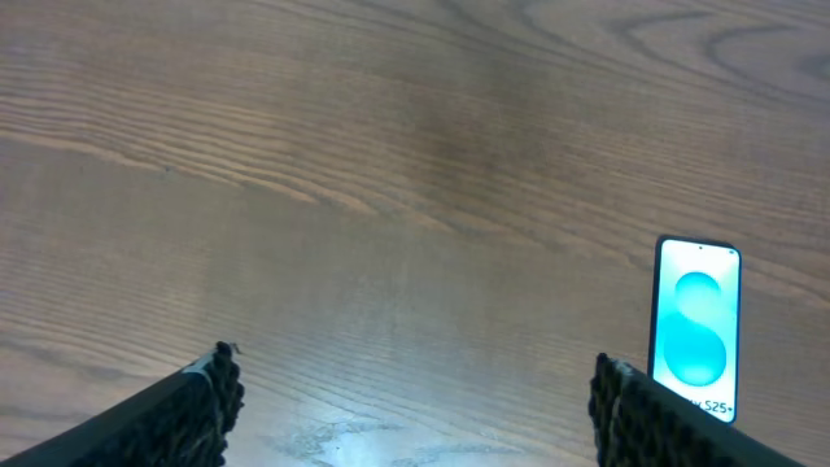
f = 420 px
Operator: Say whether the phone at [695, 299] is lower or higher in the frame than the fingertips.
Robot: Higher
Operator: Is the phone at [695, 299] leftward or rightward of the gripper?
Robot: Right
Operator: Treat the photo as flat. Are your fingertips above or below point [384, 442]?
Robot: Above
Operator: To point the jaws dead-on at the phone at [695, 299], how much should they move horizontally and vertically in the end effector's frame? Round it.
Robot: Right 25 centimetres / down 15 centimetres
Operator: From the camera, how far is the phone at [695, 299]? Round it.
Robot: 38 centimetres
